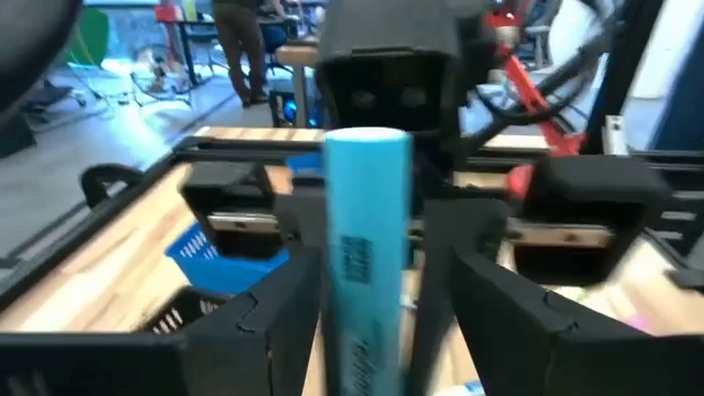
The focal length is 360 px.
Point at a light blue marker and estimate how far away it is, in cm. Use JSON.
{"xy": [367, 152], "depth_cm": 7.5}
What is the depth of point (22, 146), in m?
2.94
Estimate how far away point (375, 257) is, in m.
0.08
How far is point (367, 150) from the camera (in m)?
0.07
